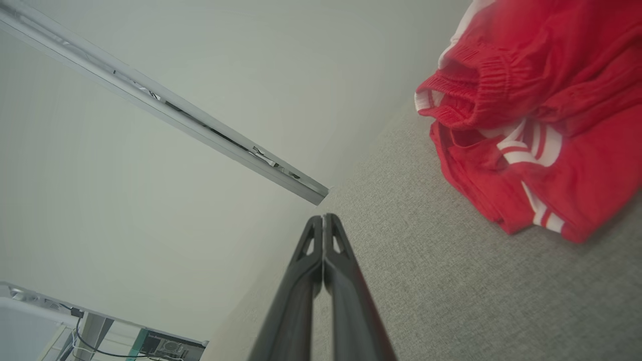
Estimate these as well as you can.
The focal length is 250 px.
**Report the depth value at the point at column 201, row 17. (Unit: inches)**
20.1 in

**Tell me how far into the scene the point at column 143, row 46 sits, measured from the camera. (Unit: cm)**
52.6 cm

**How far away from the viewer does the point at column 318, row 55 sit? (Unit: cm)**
56.8 cm

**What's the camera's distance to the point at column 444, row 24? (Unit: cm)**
54.6 cm

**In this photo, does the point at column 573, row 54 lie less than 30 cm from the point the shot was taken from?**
Yes

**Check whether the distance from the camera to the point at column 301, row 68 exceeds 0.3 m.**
Yes

